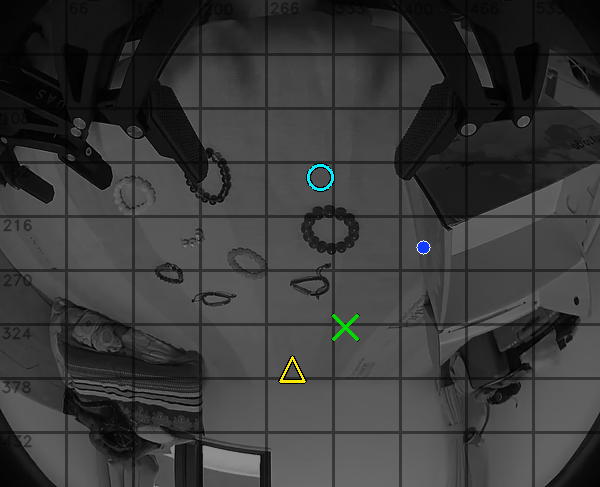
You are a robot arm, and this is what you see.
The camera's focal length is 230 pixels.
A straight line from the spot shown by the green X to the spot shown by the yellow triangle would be 48 centimeters long.
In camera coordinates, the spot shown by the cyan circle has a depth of 24 centimeters.
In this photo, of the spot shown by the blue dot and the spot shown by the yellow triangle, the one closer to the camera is the spot shown by the blue dot.
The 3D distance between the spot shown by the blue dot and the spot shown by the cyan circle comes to 15 centimeters.
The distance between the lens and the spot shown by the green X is 56 centimeters.
